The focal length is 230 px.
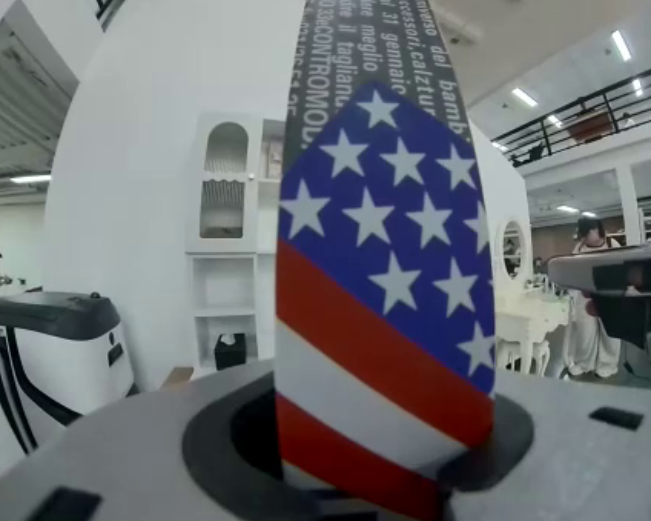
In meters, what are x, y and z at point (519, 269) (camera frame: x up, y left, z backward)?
(-0.123, -1.893, -1.830)

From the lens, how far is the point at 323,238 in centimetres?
6.0

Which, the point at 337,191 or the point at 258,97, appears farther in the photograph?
the point at 258,97

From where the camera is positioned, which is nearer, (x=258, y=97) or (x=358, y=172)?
(x=358, y=172)

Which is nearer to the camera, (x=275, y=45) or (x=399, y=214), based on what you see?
(x=399, y=214)

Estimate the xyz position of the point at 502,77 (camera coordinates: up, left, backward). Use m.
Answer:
(3.761, -3.597, -3.119)

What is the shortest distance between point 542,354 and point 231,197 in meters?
2.437

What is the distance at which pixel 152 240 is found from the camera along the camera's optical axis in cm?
103.0

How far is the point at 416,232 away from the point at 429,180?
0.017 metres

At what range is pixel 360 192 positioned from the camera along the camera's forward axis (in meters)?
0.061

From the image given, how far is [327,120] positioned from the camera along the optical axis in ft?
0.210

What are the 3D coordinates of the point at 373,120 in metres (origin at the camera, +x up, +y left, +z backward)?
(0.044, -0.014, -0.063)

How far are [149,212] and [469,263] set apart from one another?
4.463 ft

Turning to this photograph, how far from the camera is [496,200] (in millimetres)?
1744

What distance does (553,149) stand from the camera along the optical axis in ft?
9.136

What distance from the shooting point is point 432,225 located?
2.34 inches

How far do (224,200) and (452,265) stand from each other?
39.44 inches

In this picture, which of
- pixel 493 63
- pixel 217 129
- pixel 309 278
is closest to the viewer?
pixel 309 278

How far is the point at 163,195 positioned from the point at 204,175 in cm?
35.6

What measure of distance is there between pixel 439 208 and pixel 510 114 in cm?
706.3

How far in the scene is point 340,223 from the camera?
60 mm

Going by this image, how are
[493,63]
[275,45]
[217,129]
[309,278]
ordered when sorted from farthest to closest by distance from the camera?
[493,63], [275,45], [217,129], [309,278]

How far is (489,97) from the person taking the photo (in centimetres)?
377.6
